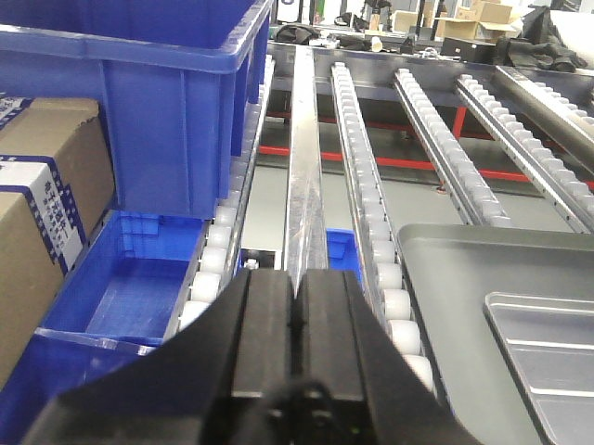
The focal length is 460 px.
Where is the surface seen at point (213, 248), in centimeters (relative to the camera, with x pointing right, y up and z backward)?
(-6.7, -4.3, -42.1)

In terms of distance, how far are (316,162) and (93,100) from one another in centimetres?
31.3

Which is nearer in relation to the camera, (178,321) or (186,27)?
(178,321)

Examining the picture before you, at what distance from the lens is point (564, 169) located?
2.261 feet

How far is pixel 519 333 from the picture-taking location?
37.4 cm

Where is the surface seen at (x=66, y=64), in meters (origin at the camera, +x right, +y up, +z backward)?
(-0.173, 0.108, -0.361)

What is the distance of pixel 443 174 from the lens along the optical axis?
0.69 metres

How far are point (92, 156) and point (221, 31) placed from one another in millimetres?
414

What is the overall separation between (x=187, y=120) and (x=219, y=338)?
12.85 inches

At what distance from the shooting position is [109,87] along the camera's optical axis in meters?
0.37

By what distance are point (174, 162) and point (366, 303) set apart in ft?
1.10

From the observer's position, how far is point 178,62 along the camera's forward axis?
1.146 ft

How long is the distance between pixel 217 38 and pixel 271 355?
27.60 inches

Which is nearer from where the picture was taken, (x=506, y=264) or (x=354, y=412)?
(x=354, y=412)

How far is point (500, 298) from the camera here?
404 mm

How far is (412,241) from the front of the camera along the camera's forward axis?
0.47 meters

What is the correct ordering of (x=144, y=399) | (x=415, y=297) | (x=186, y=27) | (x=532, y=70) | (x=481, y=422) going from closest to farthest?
(x=144, y=399) < (x=481, y=422) < (x=415, y=297) < (x=186, y=27) < (x=532, y=70)

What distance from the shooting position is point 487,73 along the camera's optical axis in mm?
1150

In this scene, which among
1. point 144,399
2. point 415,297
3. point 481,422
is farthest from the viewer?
point 415,297

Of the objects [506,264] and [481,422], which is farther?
[506,264]

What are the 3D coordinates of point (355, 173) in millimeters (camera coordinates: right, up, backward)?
(91, 38, -608)

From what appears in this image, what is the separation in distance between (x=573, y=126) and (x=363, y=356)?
875mm

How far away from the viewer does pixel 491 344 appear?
0.37m
